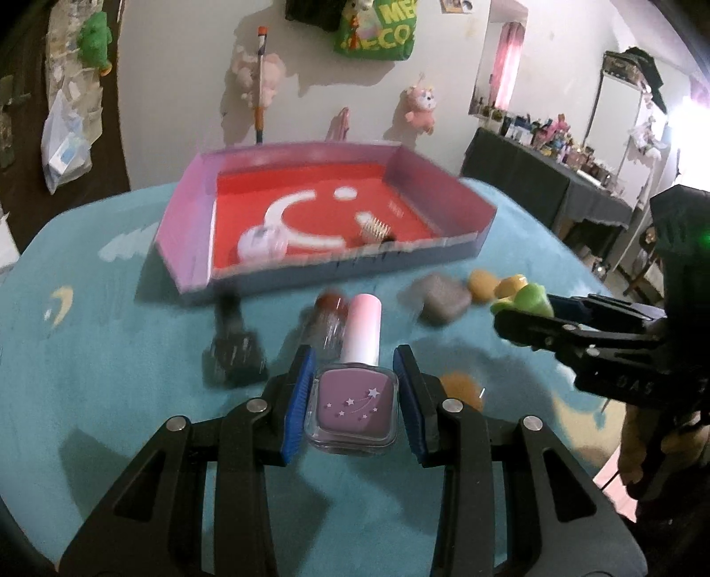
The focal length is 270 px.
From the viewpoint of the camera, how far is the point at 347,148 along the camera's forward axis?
37.6 cm

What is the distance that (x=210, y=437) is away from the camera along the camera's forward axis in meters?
0.063

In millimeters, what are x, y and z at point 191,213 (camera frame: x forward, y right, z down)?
(240, -166, -71)

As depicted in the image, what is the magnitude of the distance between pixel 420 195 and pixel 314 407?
0.357 metres

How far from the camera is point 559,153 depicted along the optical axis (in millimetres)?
1188

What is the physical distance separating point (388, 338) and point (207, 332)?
0.460 feet

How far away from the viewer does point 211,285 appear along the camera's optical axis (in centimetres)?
18.2

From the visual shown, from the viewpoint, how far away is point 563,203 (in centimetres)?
86.7

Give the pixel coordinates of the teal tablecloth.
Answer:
[111,355]

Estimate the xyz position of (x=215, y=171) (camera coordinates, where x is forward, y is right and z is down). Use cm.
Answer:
(32.0, -18.7, -15.3)

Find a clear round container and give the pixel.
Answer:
(262, 242)

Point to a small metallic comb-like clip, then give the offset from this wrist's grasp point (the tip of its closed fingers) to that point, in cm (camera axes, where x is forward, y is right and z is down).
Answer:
(375,231), offset (14.2, 2.3, -8.6)

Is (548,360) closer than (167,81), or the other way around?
(548,360)

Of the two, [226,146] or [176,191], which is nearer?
[176,191]

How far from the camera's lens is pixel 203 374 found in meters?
0.161

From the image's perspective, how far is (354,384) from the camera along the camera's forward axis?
0.101 meters

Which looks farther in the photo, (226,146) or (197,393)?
(226,146)

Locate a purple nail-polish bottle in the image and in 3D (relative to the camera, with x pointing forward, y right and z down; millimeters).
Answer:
(353, 406), at (96, 0, 47)

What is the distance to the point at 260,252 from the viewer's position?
22.4cm

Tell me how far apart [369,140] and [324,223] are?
1.101 meters

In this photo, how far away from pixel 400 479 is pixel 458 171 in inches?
65.44
